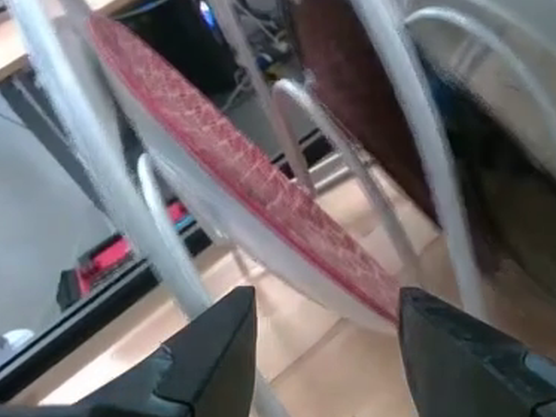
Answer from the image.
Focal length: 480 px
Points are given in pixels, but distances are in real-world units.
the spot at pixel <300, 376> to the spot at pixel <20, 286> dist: 2.12 m.
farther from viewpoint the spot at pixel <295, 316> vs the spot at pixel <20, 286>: The spot at pixel <20, 286>.
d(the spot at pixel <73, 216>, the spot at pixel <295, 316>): 2.23 m.
